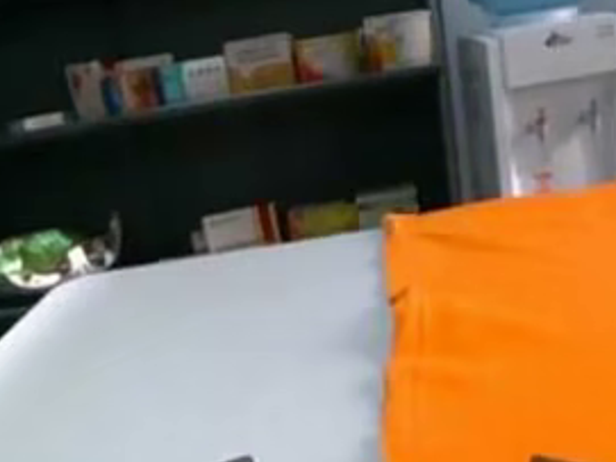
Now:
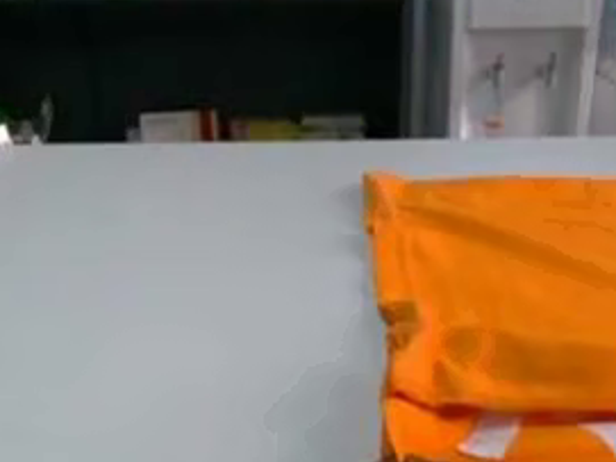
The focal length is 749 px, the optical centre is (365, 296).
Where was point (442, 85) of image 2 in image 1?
[487, 146]
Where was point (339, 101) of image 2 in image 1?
[389, 176]
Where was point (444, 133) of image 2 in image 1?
[495, 191]
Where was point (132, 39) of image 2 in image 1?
[188, 149]
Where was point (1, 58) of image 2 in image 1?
[69, 185]
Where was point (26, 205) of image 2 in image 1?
[139, 325]
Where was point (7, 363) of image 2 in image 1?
out of view
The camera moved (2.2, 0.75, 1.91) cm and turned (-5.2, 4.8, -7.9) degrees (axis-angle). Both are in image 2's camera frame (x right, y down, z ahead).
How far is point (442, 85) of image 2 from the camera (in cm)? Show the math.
Match in image 1: (487, 146)
Lens distortion: small
Without the rotation = (487, 146) rotated by (5.2, -4.8, 7.9) degrees = (450, 90)
Shift in x = 450 - 442 = 8 px, too small to triangulate
Depth ≈ 153.4 cm
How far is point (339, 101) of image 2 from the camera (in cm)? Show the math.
Match in image 1: (389, 176)
Lens distortion: small
Without the rotation = (389, 176) rotated by (5.2, -4.8, 7.9) degrees = (348, 105)
Shift in x = 348 - 339 = 9 px, too small to triangulate
Depth ≈ 183.0 cm
